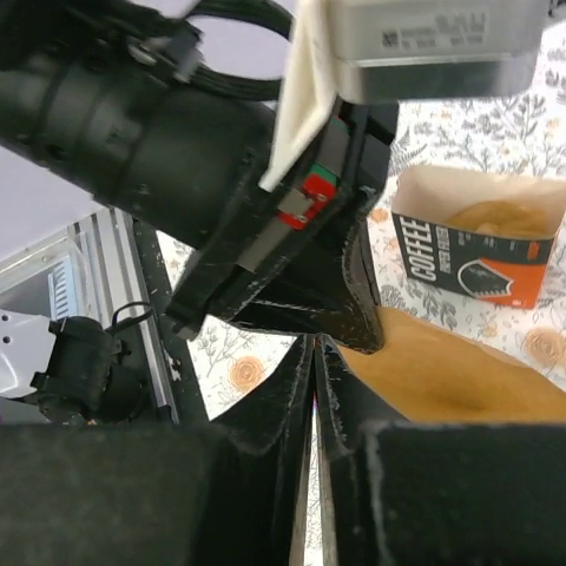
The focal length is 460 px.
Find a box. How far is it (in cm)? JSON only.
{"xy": [497, 270], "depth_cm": 40.5}
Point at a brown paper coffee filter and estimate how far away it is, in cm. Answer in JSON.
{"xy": [436, 376], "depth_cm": 20.5}
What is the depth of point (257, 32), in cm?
57.0
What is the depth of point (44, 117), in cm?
12.8
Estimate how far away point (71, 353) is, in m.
0.407
